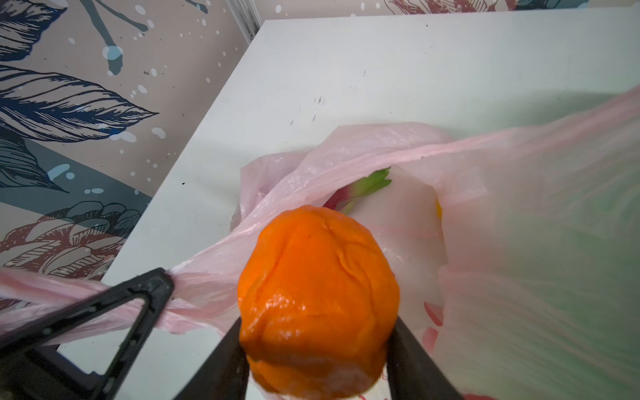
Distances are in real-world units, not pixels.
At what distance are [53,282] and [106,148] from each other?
1.248 ft

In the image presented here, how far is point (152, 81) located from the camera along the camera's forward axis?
0.427 m

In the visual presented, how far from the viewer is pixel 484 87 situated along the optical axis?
324 mm

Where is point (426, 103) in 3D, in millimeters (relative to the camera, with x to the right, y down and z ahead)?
(162, -132, 338)

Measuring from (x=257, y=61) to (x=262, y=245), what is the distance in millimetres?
512

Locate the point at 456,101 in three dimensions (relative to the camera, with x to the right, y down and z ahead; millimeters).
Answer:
(200, -130, 327)

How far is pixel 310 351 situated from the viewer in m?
0.071

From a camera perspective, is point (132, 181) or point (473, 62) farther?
point (132, 181)

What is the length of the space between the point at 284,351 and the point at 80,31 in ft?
1.670

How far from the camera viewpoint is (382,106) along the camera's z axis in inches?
14.05

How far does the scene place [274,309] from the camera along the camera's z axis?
7.3 centimetres

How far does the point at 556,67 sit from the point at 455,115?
14.6cm

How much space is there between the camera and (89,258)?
0.400 m

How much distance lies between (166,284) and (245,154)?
0.286m

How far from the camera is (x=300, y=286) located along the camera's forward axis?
7.5 centimetres

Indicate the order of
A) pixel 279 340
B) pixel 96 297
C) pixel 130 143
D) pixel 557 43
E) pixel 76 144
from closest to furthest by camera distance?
pixel 279 340 → pixel 96 297 → pixel 557 43 → pixel 76 144 → pixel 130 143

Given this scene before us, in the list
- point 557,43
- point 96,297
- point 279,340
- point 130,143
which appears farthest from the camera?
point 130,143

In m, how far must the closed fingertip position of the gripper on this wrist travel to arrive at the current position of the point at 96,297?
0.116

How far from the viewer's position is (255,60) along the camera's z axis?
0.494m

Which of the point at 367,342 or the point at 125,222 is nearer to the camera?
the point at 367,342

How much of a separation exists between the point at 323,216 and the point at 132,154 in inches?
19.46

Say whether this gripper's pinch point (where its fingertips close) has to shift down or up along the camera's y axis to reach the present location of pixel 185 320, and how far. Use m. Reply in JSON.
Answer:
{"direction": "down", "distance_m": 0.021}

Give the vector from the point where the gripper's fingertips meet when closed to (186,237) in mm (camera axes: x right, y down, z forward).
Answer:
(-208, 9, 258)

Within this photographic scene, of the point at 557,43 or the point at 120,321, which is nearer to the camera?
the point at 120,321

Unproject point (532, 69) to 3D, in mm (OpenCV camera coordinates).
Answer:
(301, -168, 316)

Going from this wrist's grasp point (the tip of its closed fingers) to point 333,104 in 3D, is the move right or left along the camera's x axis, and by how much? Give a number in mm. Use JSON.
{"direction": "right", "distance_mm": 26}

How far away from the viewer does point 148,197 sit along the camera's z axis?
1.533ft
